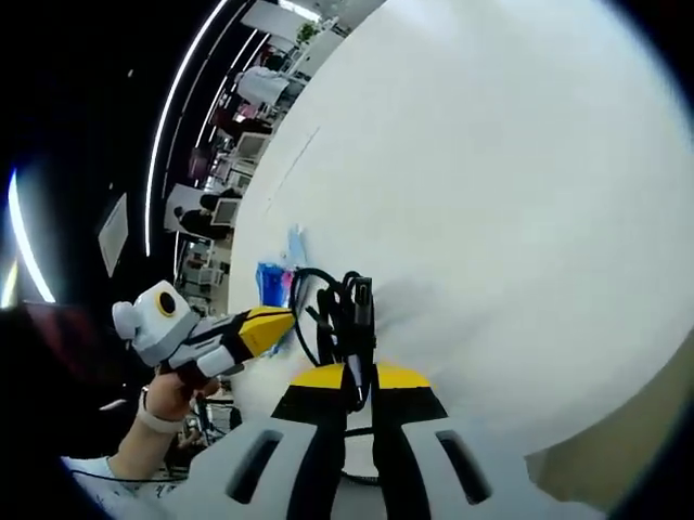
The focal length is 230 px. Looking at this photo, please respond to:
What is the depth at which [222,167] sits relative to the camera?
119.09 inches

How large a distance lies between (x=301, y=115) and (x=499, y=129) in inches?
25.93

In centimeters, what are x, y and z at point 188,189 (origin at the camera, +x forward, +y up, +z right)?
(409.9, 177.3, -402.8)

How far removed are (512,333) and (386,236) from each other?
13.3cm

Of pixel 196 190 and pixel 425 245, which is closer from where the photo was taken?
pixel 425 245

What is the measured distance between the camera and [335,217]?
0.917 ft

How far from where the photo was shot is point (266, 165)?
80.6 centimetres

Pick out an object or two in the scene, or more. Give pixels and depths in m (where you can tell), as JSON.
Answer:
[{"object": "packet", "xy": [271, 284], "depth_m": 0.320}, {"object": "cable", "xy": [349, 314]}]

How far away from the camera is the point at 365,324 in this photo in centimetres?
11.6

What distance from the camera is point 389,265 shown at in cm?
19.3

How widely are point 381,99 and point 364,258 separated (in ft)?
0.775

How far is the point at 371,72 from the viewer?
315 mm

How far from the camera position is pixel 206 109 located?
3464 millimetres

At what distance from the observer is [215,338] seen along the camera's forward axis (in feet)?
0.542

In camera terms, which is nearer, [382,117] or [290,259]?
[382,117]

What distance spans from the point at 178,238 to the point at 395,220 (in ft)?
20.185

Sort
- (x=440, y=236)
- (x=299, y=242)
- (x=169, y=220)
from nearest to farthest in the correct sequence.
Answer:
(x=440, y=236)
(x=299, y=242)
(x=169, y=220)

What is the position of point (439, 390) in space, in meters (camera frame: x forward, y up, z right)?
(0.130, -0.086, 0.055)
